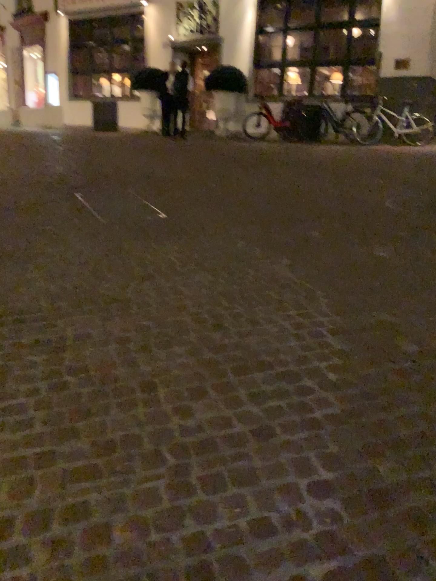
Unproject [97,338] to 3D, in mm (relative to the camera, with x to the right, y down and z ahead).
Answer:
(-613, 278, 2467)

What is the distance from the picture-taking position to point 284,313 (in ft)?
9.18

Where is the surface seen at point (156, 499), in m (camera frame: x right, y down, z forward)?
(-0.19, 0.69, 1.54)

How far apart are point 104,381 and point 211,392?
0.48 m

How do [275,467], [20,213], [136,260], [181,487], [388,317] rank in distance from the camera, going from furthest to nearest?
[20,213], [136,260], [388,317], [275,467], [181,487]

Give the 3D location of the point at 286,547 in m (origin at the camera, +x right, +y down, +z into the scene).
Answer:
(0.20, 0.77, 1.41)

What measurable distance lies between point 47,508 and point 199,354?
105 cm

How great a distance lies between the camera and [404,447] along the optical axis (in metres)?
1.81

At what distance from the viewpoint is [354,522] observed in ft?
4.92

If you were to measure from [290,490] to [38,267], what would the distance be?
240 cm

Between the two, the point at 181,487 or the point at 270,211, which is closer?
the point at 181,487

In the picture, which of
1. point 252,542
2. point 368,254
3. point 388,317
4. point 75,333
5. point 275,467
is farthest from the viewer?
point 368,254

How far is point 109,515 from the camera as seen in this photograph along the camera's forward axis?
1478 mm

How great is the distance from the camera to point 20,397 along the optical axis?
1995 mm

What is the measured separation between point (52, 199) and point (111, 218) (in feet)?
2.95

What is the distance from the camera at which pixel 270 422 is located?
191cm

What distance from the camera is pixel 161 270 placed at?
3.36m

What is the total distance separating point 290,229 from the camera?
14.4 feet

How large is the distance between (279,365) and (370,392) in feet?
1.40

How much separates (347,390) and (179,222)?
2.70m

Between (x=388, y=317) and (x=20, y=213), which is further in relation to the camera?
(x=20, y=213)

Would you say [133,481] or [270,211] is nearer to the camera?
[133,481]

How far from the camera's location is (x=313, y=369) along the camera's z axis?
2.27 m
